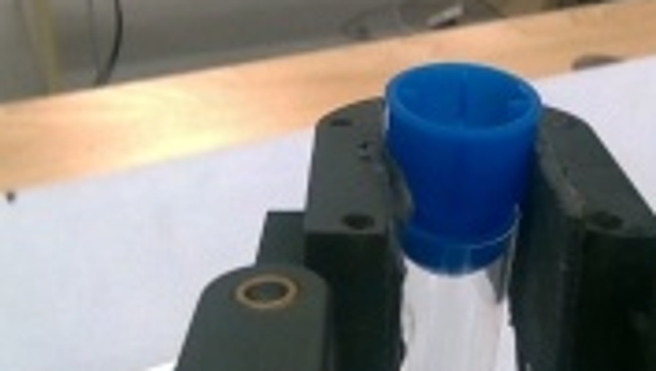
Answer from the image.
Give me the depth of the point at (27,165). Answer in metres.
0.38 metres.
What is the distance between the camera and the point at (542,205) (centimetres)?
9 centimetres.
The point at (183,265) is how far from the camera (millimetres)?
301 millimetres.
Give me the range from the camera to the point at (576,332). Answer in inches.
3 inches.
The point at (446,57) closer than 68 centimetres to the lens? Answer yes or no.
Yes.
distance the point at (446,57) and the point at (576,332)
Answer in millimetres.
424 millimetres.
